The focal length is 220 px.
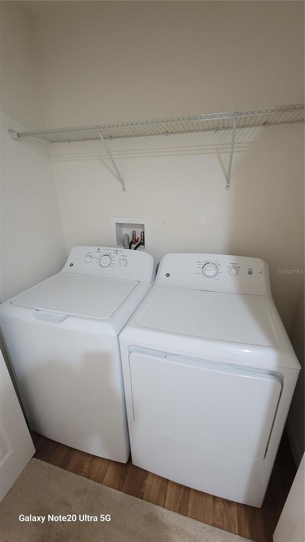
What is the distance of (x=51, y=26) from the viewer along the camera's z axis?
4.08 ft

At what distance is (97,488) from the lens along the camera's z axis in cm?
116

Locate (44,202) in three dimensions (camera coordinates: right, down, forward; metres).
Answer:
(-0.74, -0.47, 1.50)

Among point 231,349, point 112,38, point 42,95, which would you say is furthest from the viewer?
point 42,95

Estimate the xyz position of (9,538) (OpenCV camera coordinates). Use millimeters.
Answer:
(-652, 1220, 998)

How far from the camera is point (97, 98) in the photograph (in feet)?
4.34

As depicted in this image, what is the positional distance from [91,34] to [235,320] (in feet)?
5.54

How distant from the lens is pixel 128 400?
1010 mm

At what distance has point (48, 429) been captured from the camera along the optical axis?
4.35 ft

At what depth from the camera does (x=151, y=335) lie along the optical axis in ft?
2.90

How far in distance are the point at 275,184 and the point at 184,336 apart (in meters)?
1.01

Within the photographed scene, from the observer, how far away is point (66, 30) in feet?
4.02

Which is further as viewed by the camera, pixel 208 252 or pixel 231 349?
pixel 208 252

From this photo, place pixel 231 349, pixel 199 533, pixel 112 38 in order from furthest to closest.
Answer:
pixel 112 38 > pixel 199 533 > pixel 231 349

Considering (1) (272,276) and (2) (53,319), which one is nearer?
(2) (53,319)

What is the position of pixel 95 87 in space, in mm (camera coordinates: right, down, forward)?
(-341, -1091, 1301)

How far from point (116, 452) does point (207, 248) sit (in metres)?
1.31

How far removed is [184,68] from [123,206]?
0.82 meters

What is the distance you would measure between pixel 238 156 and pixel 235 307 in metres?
0.84

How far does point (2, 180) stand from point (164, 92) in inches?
40.1

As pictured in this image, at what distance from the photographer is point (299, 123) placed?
1.11m

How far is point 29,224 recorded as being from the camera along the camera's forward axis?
4.57 ft
